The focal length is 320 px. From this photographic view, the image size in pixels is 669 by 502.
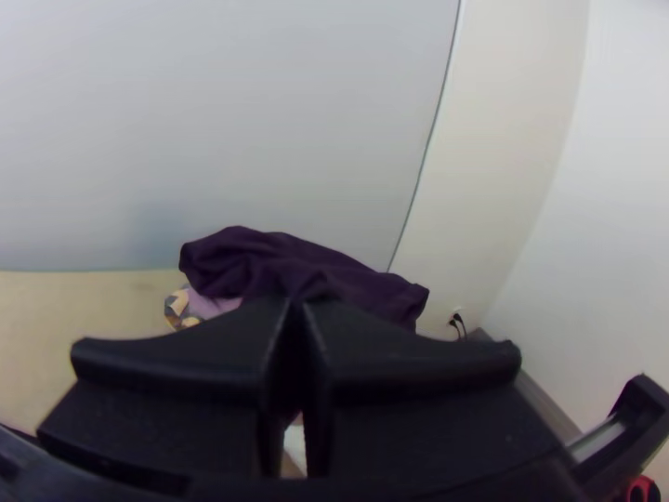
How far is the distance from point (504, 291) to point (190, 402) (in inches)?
70.72

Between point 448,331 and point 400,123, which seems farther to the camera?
point 448,331

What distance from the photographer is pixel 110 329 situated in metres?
0.34

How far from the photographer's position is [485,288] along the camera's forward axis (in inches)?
54.89

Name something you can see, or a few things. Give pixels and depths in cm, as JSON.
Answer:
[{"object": "bunched dark cloth", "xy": [251, 252], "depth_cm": 30.3}]

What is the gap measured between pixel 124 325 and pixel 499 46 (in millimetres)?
994

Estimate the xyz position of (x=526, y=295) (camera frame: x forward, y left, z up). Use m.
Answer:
(1.449, -1.008, -0.256)

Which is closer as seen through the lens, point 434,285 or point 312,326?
point 312,326

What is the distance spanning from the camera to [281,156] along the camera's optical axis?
0.53 m

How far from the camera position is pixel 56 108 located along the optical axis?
287 millimetres

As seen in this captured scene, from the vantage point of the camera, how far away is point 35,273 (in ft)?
1.14

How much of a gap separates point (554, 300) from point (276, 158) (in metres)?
1.51

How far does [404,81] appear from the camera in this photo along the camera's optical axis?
0.56m

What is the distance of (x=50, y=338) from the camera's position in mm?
278

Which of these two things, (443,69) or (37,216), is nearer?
(37,216)

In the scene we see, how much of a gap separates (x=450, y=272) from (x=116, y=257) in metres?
1.01

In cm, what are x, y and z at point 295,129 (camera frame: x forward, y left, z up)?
(51.2, 6.5, 20.6)

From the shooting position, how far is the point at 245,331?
0.196 feet
